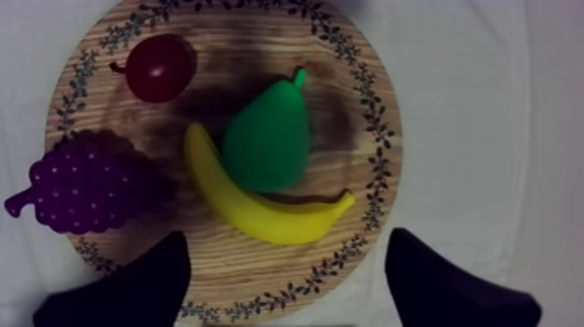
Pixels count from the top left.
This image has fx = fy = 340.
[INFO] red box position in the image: no red box in view
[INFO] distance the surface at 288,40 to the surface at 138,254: 22.8 cm
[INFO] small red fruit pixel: 159,68
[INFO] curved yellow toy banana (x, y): 260,213
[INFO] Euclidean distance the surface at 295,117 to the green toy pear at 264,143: 2.9 cm
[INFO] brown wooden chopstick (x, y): not in the image
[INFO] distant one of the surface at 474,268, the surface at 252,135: the surface at 474,268
